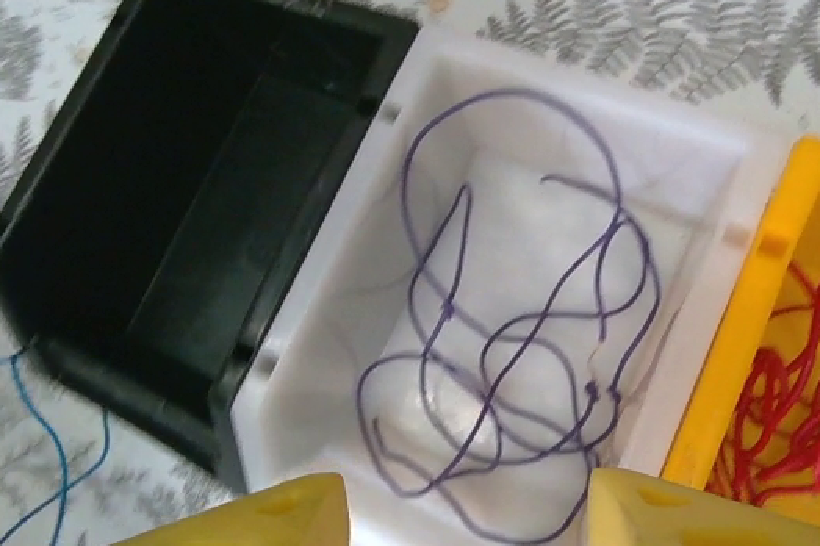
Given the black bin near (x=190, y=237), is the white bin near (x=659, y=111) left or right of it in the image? right
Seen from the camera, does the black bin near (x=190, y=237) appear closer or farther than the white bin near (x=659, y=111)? farther
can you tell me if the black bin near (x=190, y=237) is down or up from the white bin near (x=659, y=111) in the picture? down
